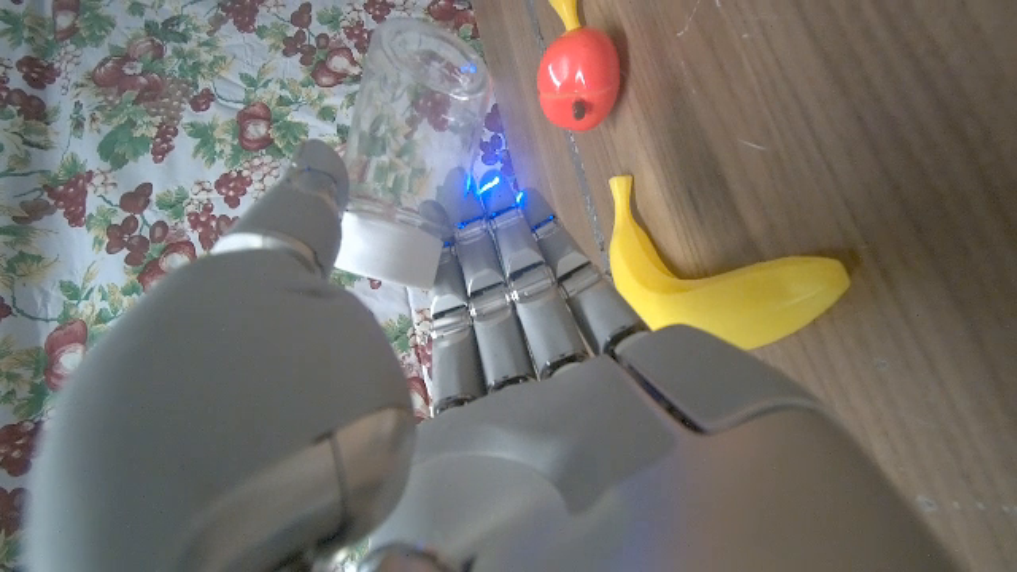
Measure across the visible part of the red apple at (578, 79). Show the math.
Physical span ≈ 5.5 cm
Edges: (537, 79), (620, 79)
Apparent span = 620 − 537 = 83 px
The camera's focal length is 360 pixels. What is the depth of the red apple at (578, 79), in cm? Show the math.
Depth = focal length × physical span ÷ apparent span = 360 × 5.5 ÷ 83 = 23.9 cm
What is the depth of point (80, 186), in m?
0.576
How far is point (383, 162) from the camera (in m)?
0.124
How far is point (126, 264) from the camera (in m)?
0.542
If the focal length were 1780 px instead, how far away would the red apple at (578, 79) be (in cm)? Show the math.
Depth = focal length × physical span ÷ apparent span = 1780 × 5.5 ÷ 83 = 118.0 cm
